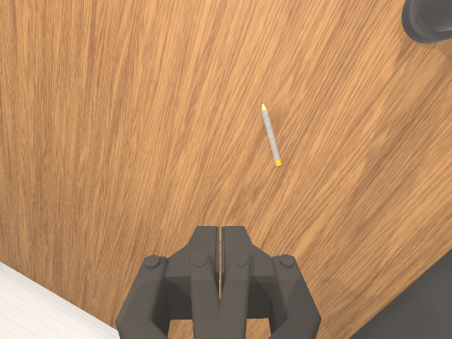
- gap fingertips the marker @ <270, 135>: 298 mm.
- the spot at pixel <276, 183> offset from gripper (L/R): 111 mm to the right.
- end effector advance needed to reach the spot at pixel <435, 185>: 218 mm.
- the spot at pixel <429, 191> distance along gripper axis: 219 mm.
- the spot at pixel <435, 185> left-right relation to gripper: Right.
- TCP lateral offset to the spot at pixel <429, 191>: 353 mm to the right.
